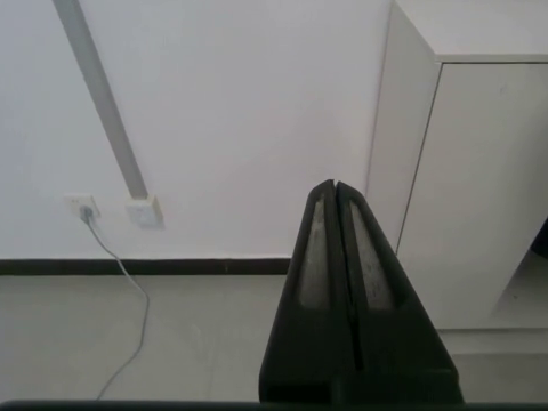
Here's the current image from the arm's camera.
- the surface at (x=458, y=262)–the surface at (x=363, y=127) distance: 11.7 in
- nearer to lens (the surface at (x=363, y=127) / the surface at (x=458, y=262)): the surface at (x=458, y=262)
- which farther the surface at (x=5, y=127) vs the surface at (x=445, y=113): the surface at (x=5, y=127)
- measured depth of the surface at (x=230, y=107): 27.4 in
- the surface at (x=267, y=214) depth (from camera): 34.2 in
